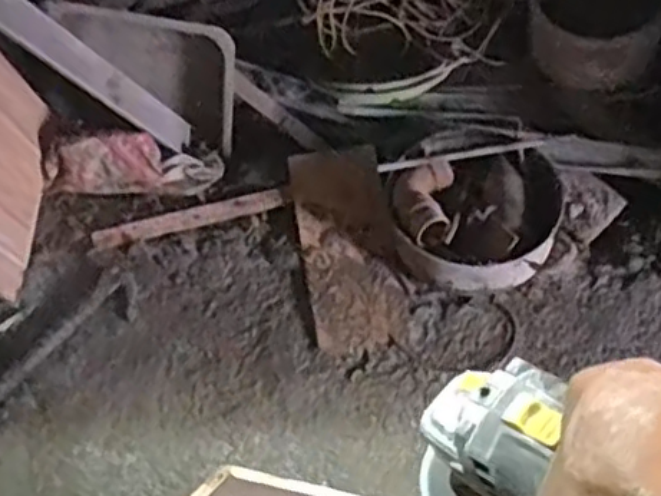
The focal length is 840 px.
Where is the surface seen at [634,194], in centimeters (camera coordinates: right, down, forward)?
(53.2, -9.4, 146.3)

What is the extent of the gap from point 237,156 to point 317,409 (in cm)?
48.9

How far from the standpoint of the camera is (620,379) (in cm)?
36.9

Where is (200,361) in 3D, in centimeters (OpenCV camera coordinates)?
(-20.5, 18.0, 133.3)

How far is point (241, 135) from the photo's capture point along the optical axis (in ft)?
4.99

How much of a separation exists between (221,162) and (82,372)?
434mm

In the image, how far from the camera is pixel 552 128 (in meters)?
1.50

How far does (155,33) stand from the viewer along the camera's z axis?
5.015 feet

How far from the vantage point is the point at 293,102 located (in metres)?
1.53

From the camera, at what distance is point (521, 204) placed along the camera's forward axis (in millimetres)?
1317

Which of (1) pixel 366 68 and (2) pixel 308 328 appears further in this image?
(1) pixel 366 68

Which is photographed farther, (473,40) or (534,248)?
(473,40)

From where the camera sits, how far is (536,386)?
42.6 cm

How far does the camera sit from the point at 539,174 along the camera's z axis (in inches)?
52.77

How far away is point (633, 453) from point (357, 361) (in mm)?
1015

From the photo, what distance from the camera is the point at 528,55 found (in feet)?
4.76

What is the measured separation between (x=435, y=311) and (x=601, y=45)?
0.53 m

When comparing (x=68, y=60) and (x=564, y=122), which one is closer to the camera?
(x=68, y=60)

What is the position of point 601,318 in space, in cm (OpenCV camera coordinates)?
(44.8, 11.7, 138.3)

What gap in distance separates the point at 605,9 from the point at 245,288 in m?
0.75

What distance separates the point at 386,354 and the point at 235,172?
0.43 metres
